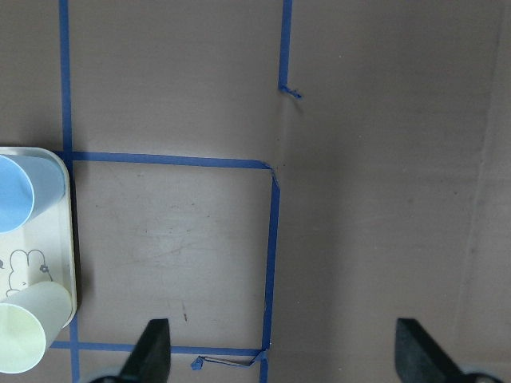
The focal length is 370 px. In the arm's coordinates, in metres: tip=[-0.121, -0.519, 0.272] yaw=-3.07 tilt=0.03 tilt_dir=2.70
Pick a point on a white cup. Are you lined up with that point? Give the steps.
White cup: at (34, 314)
Where the gripper would land: (264, 211)
Offset right in the image ≈ -0.236 m
Offset up in the image ≈ -0.087 m
Image right, in the arm's axes = (cos(yaw), sin(yaw)) = (cos(-3.07), sin(-3.07)) = (-0.997, -0.072)
Image up, in the arm's axes = (-sin(yaw), cos(yaw)) = (0.072, -0.997)
Move = offset right × image right + offset up × image up = -0.236 × (-0.997, -0.072) + (-0.087) × (0.072, -0.997) = (0.229, 0.104) m
Goal = tip + move = (-0.121, -0.519) + (0.229, 0.104) = (0.108, -0.415) m
Distance to move = √(0.229² + 0.104²) = 0.252 m
Lined up (within 0.02 m)? 0.252 ≥ 0.02, so no
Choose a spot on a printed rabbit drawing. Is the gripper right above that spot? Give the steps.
Printed rabbit drawing: at (29, 269)
Where the gripper would land: (264, 211)
Offset right in the image ≈ -0.287 m
Offset up in the image ≈ -0.066 m
Image right, in the arm's axes = (cos(yaw), sin(yaw)) = (cos(-3.07), sin(-3.07)) = (-0.997, -0.072)
Image up, in the arm's axes = (-sin(yaw), cos(yaw)) = (0.072, -0.997)
Move = offset right × image right + offset up × image up = -0.287 × (-0.997, -0.072) + (-0.066) × (0.072, -0.997) = (0.281, 0.086) m
Goal = tip + move = (-0.121, -0.519) + (0.281, 0.086) = (0.160, -0.433) m
Distance to move = √(0.281² + 0.086²) = 0.294 m
Lined up (within 0.02 m)? 0.294 ≥ 0.02, so no
